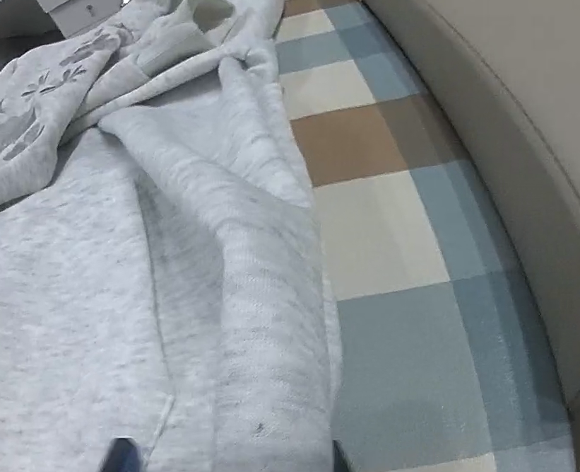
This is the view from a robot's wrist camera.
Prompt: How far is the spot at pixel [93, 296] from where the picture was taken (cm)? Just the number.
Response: 17.6

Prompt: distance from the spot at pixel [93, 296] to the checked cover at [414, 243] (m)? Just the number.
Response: 0.138

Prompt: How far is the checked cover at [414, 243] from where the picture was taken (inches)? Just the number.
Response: 6.9

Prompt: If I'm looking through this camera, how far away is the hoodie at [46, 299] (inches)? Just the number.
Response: 7.2

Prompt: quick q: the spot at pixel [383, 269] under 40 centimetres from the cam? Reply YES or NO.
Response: YES.

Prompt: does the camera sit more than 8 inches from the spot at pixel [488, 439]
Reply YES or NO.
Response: NO.

